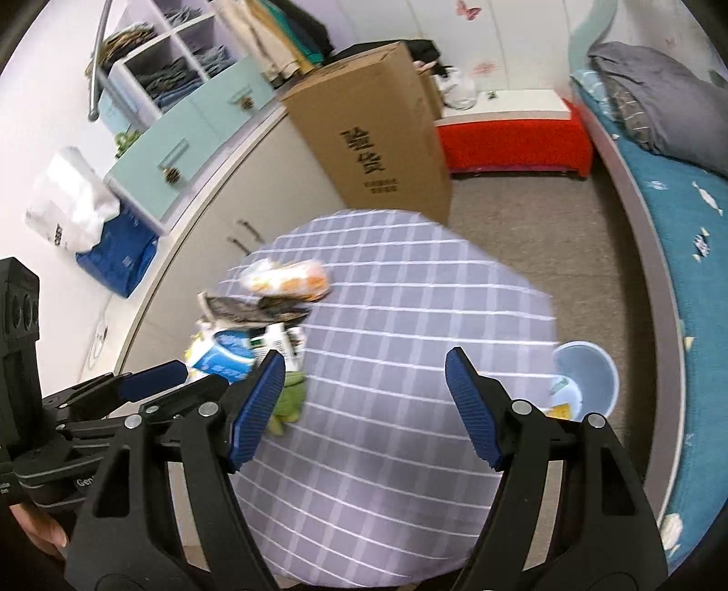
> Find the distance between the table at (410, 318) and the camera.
318 mm
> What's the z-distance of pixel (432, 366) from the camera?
276 mm
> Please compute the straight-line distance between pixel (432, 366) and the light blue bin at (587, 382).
717 mm
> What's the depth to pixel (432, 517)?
186 mm
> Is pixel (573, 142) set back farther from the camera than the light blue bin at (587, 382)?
yep
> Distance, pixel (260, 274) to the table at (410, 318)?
205 mm
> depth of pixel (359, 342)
328 mm
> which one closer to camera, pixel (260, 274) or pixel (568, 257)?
pixel (260, 274)
